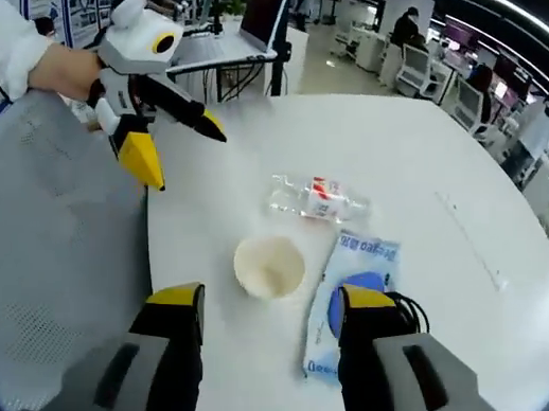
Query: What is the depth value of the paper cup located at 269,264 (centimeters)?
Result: 23.2
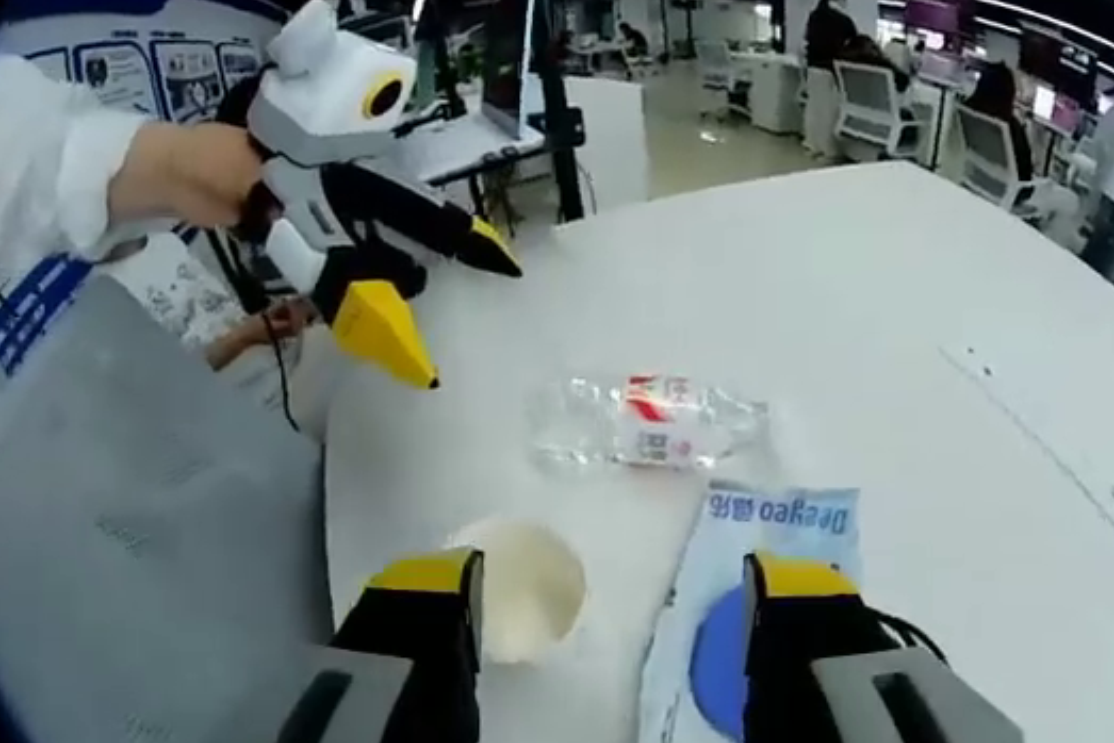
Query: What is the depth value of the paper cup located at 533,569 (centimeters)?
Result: 19.3
